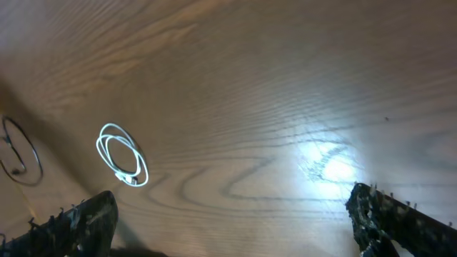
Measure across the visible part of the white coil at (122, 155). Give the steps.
Physical span: about 13.3 cm
Endpoints: (102, 128), (144, 184)
Span in the image = sqrt((144 - 102)^2 + (184 - 128)^2) = 70 px
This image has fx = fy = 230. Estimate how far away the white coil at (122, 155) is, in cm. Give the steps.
Depth = focal length * physical span / span in the image = 230 * 13.3 / 70 = 43.7 cm
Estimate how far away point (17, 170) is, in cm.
76.4
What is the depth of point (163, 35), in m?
0.293
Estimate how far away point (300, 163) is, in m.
0.272
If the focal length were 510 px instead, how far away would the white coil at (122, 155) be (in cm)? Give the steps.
Depth = focal length * physical span / span in the image = 510 * 13.3 / 70 = 96.9 cm
